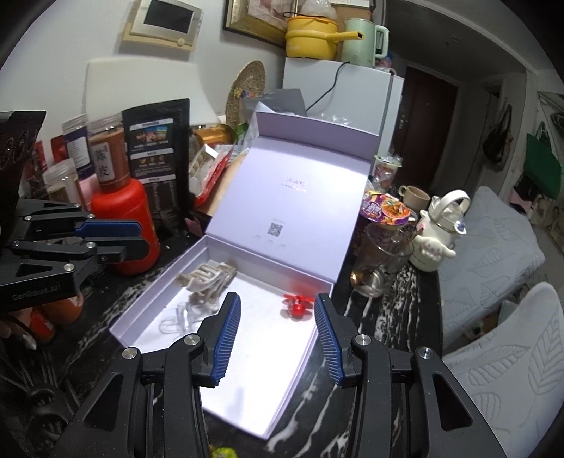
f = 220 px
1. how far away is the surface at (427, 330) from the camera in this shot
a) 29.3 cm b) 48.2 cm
a
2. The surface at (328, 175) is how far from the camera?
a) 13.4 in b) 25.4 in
a
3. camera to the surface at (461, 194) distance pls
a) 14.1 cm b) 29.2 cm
b
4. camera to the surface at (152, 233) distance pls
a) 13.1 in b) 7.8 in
a
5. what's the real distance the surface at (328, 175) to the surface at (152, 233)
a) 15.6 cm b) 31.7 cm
b
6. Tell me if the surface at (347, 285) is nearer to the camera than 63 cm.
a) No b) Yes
b
